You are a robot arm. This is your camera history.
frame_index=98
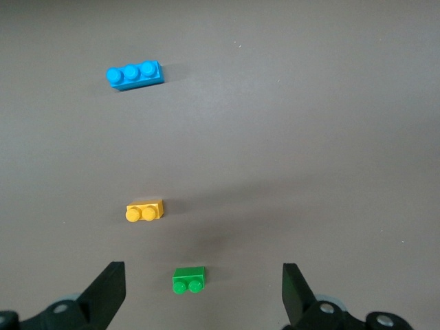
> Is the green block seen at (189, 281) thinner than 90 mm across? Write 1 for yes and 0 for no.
1
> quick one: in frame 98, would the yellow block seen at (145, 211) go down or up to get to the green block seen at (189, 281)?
down
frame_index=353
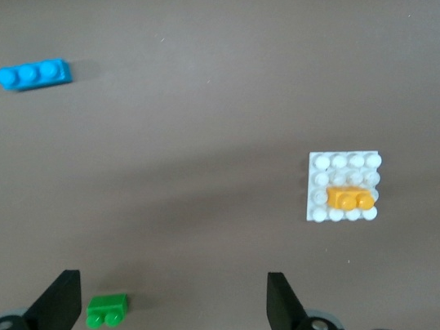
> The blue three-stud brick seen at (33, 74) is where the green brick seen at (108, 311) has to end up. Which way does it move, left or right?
left
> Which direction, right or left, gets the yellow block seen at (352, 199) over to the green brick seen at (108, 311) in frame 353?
left
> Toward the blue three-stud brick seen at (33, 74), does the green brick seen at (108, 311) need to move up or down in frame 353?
up
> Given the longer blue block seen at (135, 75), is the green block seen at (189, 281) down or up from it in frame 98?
down
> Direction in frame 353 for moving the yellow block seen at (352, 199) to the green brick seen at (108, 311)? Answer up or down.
down
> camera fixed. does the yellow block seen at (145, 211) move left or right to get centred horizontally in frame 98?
right
